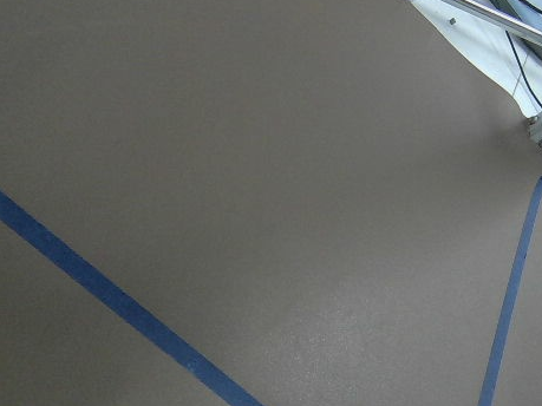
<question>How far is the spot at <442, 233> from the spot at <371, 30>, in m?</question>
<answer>0.182m.</answer>
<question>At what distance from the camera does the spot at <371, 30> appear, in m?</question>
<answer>0.454m.</answer>
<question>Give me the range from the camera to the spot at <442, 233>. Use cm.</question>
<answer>38.2cm.</answer>
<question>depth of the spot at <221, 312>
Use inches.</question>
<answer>10.6in.</answer>
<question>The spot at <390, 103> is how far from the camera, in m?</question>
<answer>0.422m.</answer>
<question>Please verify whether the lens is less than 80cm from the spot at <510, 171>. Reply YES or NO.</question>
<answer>YES.</answer>
